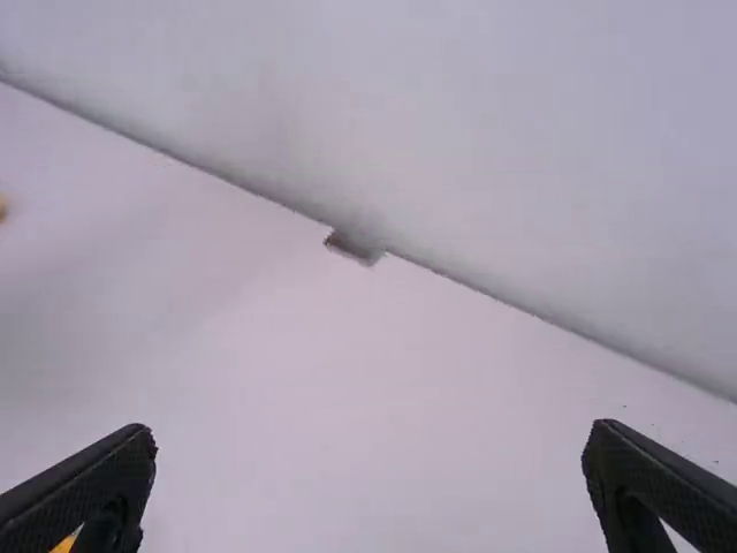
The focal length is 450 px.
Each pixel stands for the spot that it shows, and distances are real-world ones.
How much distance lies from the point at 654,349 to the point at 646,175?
181mm

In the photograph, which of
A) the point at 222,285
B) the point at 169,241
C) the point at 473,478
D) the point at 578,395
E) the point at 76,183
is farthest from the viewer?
the point at 76,183

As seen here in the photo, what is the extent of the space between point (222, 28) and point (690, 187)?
449 millimetres

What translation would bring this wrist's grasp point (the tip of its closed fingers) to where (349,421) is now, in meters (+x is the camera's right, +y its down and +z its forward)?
(-0.017, 0.078, 0.273)

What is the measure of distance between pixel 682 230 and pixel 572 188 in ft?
0.285

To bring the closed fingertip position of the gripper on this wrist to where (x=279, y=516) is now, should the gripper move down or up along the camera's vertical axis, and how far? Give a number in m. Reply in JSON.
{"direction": "down", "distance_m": 0.131}

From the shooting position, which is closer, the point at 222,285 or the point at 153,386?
the point at 153,386

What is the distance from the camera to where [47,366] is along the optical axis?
387mm

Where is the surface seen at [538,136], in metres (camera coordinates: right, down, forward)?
(0.135, -0.116, 0.360)

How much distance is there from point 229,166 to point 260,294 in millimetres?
227

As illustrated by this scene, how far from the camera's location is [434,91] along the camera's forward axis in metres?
0.382

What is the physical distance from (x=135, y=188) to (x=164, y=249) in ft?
0.412

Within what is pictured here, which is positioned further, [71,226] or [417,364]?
[71,226]

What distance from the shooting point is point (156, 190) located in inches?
21.87

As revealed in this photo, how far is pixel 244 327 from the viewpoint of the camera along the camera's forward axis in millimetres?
425

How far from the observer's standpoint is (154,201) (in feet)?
1.778

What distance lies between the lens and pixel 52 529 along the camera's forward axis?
6.7 cm

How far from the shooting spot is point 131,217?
1.708 ft

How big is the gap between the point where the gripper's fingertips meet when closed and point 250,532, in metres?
0.269

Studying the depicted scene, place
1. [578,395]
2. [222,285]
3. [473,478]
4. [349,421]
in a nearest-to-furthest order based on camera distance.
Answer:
[473,478] → [349,421] → [578,395] → [222,285]

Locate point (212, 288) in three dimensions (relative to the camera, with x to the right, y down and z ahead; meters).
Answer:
(-0.159, 0.007, 0.454)

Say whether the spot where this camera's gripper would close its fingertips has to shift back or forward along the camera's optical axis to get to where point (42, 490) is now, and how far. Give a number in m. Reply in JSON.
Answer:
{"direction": "back", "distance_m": 0.029}

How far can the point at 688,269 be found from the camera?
361mm

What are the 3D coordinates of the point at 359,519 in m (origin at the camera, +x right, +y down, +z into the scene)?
(-0.007, 0.168, 0.319)

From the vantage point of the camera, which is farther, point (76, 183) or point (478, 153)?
point (76, 183)

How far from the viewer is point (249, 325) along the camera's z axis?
16.80 inches

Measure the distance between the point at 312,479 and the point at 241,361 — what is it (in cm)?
12.3
